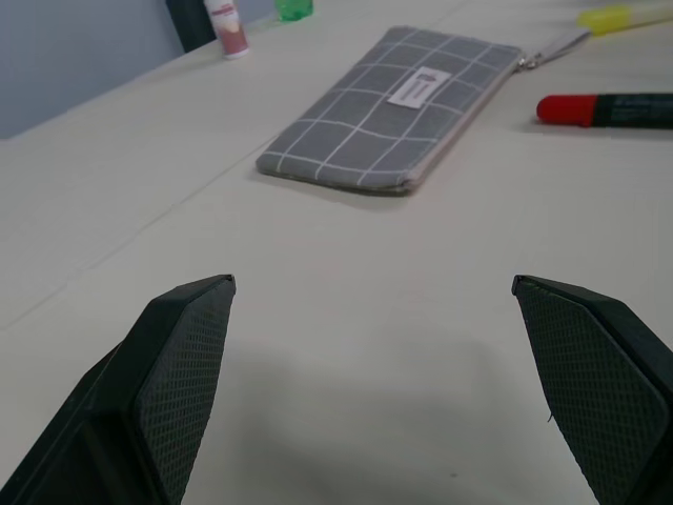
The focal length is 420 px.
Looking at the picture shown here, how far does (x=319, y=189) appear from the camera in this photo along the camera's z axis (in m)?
0.269

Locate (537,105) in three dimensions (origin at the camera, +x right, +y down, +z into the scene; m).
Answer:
(0.130, -0.095, 0.267)

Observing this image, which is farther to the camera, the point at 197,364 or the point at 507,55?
the point at 507,55

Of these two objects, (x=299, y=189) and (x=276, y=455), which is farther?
(x=299, y=189)

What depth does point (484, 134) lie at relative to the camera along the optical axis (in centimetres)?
27.6

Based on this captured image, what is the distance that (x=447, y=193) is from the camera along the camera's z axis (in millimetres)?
236

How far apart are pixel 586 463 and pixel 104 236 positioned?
0.984 ft

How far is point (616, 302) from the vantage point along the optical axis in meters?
0.074

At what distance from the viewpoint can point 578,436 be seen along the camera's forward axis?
0.249ft

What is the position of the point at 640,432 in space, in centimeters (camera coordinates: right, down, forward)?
(4.4, 2.6, 6.0)

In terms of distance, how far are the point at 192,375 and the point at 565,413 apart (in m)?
0.072

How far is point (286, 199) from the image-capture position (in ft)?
0.885

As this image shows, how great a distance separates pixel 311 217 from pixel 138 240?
0.388 ft

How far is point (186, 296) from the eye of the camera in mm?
77

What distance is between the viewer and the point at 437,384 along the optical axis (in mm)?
135

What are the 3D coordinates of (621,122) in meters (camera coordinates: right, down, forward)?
(0.168, -0.077, 0.242)

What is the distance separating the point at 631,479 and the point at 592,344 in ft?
0.067

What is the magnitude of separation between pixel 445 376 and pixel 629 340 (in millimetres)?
76

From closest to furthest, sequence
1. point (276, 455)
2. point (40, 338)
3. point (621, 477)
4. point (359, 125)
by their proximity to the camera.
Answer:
point (621, 477) < point (276, 455) < point (40, 338) < point (359, 125)

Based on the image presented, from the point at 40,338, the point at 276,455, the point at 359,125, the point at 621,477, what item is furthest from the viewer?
the point at 359,125

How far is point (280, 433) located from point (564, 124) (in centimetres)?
24.9

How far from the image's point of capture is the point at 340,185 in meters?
0.258
